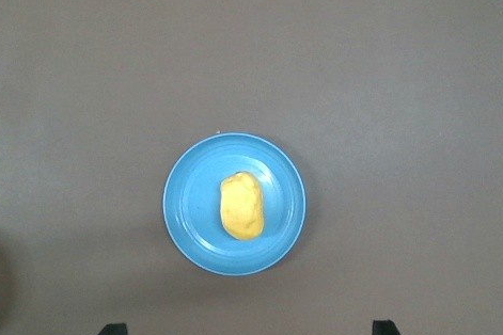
If you wanted to hide one of these under the other, which would go underneath, the bumpy yellow potato or the light-blue plate located at 191,203?
The bumpy yellow potato
If an opening were sized for the light-blue plate located at 191,203 but the bumpy yellow potato needed to pass through, would it be too narrow or too wide?
Too wide
